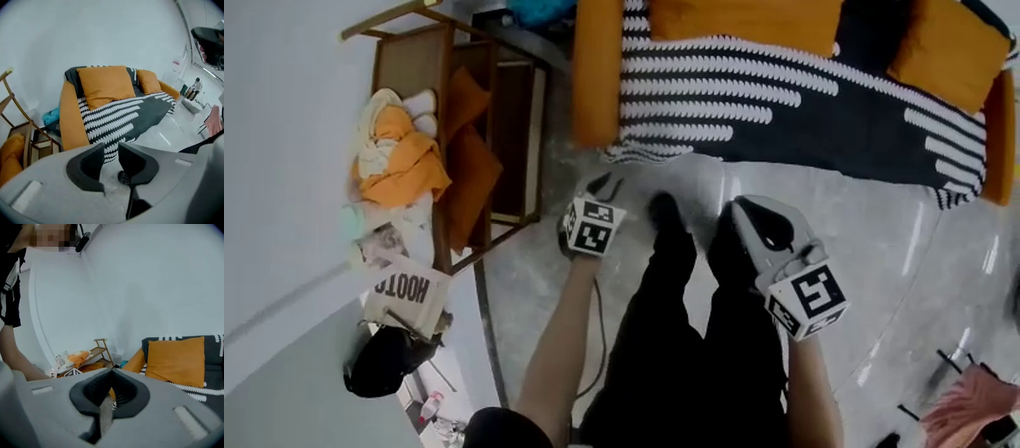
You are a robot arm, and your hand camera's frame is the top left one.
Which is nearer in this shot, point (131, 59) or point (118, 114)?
point (118, 114)

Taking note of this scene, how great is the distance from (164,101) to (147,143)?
0.626 metres

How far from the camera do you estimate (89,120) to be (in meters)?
0.444

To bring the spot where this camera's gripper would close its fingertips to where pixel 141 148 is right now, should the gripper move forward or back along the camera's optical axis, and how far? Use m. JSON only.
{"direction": "back", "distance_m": 0.035}

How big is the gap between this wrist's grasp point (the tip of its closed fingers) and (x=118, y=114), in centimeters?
39.7

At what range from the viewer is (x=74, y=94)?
0.436m

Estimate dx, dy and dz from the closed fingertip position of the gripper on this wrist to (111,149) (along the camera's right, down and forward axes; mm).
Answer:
(-9, 179, 261)

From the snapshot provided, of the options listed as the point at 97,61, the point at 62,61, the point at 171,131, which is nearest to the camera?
the point at 62,61

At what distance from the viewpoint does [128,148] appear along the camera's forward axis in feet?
0.265

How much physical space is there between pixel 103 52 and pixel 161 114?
88.5cm

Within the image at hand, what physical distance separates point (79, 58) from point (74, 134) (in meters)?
0.648

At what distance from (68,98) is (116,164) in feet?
2.368

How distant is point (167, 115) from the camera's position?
3.712 feet

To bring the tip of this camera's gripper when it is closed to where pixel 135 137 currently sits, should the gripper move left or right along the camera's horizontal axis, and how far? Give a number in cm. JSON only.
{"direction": "right", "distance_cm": 17.2}

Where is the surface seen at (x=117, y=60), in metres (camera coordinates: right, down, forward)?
(0.069, -0.595, 0.648)

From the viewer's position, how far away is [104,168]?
0.530 m

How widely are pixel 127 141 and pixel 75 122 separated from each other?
1.128ft

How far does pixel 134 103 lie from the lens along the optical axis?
61.2 centimetres

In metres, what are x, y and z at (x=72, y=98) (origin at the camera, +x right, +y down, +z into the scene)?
(-0.258, -0.087, 0.389)

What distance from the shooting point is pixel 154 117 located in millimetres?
574

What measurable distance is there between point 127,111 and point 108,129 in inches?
8.89

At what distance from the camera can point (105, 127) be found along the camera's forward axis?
0.426 m

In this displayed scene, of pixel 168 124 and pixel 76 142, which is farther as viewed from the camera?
pixel 168 124

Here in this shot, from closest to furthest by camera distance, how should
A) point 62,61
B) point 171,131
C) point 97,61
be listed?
point 62,61
point 97,61
point 171,131

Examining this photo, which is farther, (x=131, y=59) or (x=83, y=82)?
(x=131, y=59)

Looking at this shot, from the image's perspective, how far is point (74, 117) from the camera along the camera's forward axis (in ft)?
0.984

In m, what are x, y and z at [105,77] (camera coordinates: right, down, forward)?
(-0.053, -0.288, 0.515)
